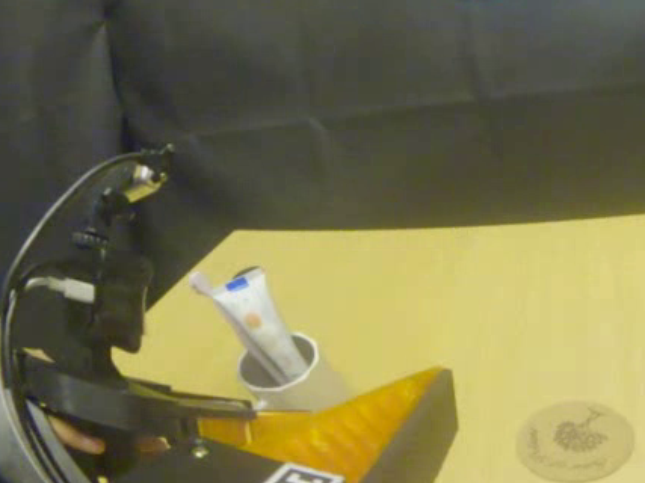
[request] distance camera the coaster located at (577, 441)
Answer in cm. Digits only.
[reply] 31.5
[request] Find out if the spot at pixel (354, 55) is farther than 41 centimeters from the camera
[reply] yes
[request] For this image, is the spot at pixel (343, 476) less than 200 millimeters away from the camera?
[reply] yes
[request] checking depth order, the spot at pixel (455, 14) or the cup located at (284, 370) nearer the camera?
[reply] cup located at (284, 370)
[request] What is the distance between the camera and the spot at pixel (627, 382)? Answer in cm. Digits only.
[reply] 33.9
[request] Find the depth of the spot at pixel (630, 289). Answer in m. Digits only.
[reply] 0.435
